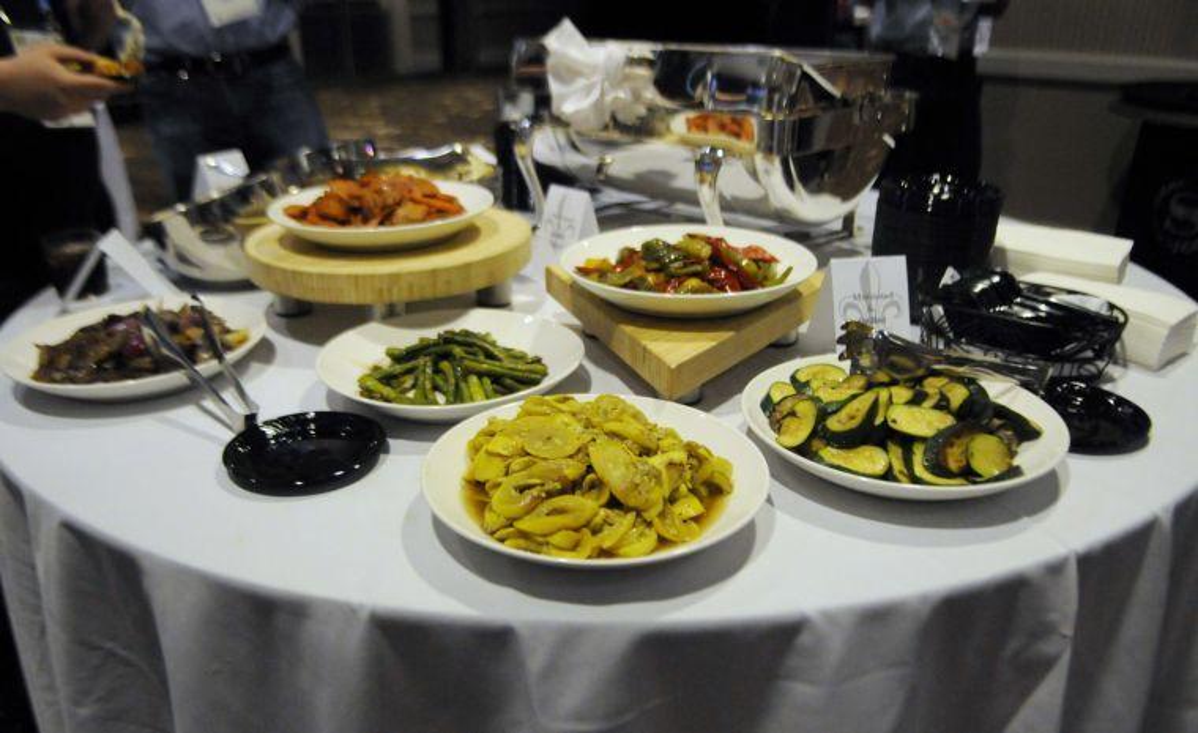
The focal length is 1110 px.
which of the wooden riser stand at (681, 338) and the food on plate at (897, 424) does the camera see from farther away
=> The farther one is the wooden riser stand.
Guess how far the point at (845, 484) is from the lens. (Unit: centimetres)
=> I'd say 98.7 centimetres.
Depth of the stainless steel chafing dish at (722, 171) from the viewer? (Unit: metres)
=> Looks like 1.647 metres.
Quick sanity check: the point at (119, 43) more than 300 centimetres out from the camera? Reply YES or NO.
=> NO
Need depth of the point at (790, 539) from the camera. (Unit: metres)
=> The point at (790, 539) sits about 0.958 metres away.
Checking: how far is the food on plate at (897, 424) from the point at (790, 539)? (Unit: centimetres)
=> Close to 14.4 centimetres.
